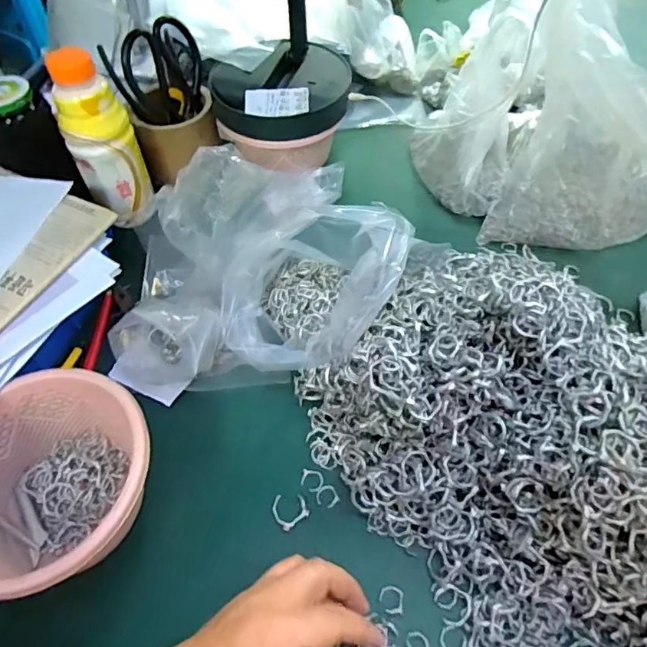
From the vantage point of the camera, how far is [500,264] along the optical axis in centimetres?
45.6

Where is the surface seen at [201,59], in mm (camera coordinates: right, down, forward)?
(-143, -312, 591)

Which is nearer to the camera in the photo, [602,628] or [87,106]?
[602,628]

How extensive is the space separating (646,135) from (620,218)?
134 millimetres

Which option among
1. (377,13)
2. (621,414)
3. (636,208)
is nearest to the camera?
(621,414)

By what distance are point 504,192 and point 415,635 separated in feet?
1.467

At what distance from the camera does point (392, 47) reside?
0.710 metres

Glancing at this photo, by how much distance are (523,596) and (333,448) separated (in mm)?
172

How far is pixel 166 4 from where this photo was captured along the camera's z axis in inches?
25.17

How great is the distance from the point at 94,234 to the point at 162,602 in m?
0.313

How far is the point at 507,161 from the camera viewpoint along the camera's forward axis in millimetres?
628

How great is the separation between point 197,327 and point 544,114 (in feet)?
1.452

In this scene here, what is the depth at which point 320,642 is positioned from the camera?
310 mm

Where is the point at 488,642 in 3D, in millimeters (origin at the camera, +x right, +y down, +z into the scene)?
(113, 215, 376)

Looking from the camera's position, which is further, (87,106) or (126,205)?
(126,205)

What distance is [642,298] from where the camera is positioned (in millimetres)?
529

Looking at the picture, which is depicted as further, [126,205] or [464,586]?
[126,205]

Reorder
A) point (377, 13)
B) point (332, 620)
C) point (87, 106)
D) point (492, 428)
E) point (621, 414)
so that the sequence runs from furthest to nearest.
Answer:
point (377, 13), point (87, 106), point (492, 428), point (621, 414), point (332, 620)

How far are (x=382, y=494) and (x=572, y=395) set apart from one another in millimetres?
157

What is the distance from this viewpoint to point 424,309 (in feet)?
1.433

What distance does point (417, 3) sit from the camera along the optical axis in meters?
0.894

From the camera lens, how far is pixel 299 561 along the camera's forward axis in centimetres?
35.1

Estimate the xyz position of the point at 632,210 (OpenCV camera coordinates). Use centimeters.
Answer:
(34.4, -12.8, 57.9)
